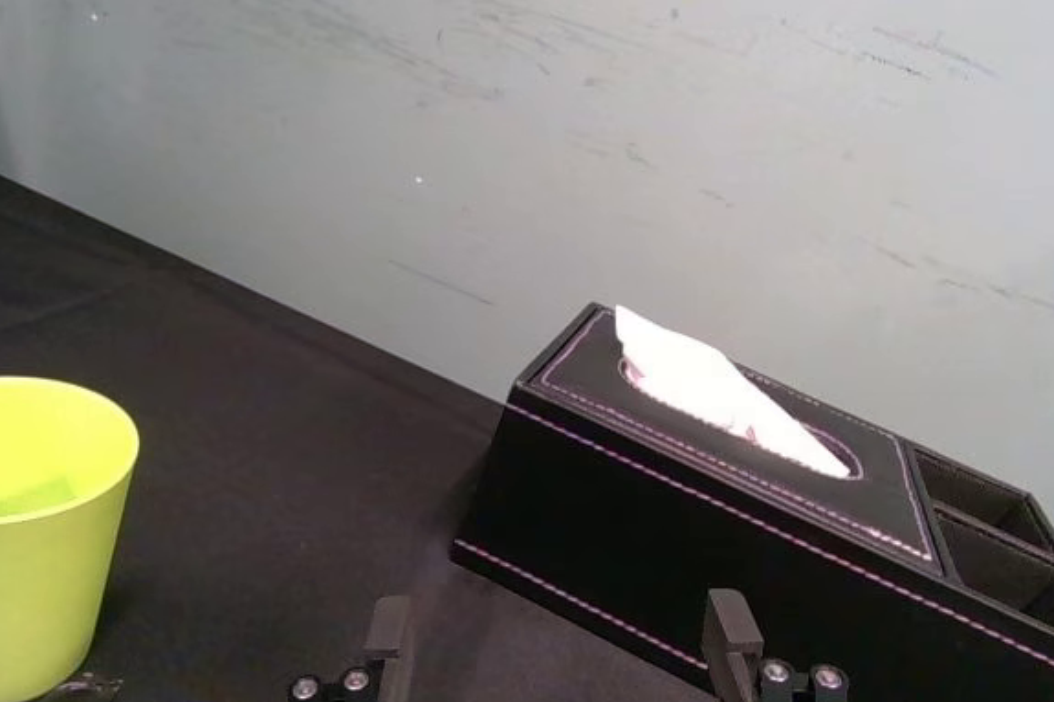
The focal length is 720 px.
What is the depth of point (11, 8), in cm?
77.5
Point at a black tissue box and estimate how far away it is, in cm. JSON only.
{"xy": [781, 525], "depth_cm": 26.2}
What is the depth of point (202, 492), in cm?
31.1
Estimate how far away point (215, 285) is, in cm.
47.2
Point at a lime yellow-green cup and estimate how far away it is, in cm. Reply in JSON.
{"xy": [10, 532], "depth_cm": 16.9}
